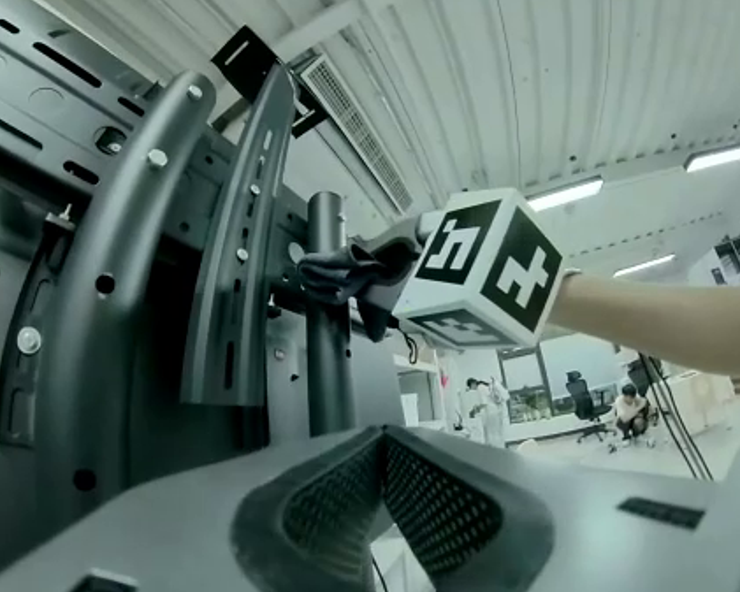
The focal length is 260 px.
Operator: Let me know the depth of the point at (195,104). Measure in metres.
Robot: 0.17 meters
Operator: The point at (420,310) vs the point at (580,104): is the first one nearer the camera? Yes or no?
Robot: yes
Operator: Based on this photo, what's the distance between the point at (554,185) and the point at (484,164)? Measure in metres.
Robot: 0.76 meters
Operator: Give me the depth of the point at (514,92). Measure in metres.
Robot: 1.33 meters
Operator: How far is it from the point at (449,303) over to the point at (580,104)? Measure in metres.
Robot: 2.33 meters
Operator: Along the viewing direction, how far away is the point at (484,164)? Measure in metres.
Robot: 1.87 meters
